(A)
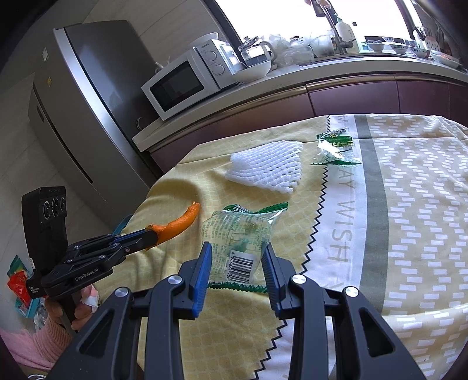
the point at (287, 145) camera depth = 24 centimeters
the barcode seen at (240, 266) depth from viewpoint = 11 centimeters
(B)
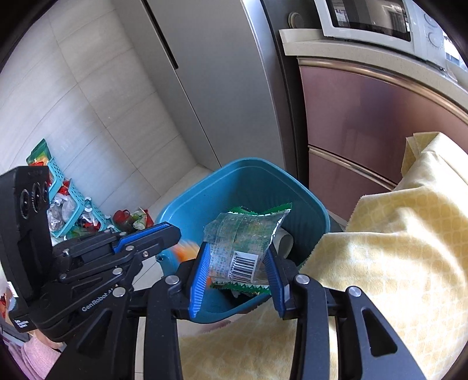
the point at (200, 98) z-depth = 69 centimeters
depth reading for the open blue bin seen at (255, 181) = 28 centimeters
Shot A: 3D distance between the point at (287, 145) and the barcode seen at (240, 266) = 20 centimeters
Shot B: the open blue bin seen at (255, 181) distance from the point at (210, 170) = 112 centimeters
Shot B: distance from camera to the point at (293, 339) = 8 centimeters
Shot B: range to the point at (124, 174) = 110 centimeters
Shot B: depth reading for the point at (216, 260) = 12 centimeters
